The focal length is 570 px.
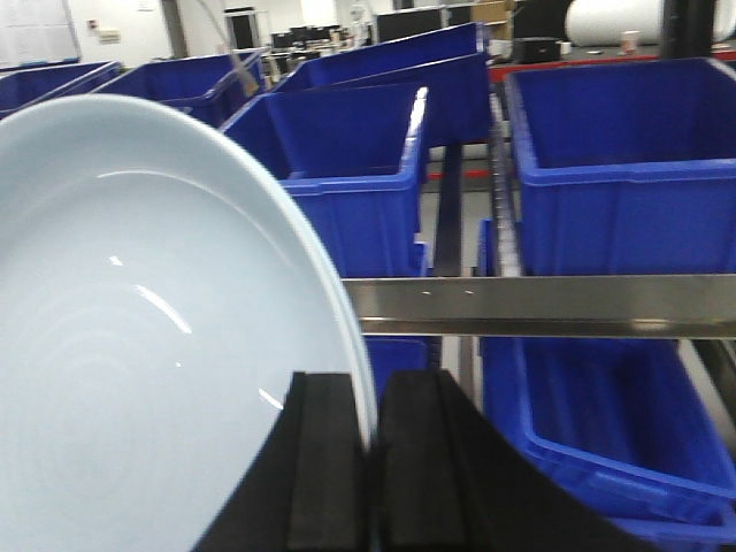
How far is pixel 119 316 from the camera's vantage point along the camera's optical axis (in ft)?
0.519

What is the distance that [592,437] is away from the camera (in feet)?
3.808

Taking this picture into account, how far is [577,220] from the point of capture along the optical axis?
727 millimetres

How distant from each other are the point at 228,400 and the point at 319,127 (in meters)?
1.113

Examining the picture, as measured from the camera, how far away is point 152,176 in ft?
0.496

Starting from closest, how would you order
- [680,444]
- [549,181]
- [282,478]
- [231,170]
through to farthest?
[282,478] → [231,170] → [549,181] → [680,444]

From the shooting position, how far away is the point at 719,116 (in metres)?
0.941

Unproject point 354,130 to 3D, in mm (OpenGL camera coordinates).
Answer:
(-28, 275, -1215)

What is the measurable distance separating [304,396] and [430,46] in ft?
5.214

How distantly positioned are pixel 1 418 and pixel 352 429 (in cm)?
12.5

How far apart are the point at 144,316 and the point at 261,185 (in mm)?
55

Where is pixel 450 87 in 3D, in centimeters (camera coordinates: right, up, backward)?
(17.8, 36.9, -123.0)

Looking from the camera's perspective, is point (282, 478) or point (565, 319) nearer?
point (282, 478)

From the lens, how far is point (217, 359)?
0.150 meters

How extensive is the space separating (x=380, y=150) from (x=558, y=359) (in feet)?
2.077

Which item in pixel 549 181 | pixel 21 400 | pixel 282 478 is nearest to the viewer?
pixel 282 478

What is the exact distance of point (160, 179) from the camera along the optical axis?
0.151 meters

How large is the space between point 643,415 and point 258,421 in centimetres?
122.7

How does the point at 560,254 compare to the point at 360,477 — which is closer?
the point at 360,477

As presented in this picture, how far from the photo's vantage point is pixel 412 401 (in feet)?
0.333

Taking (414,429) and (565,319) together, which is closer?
(414,429)

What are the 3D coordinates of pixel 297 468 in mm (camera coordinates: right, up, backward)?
(-11, -31, -85)

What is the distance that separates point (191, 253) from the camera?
15.1 cm
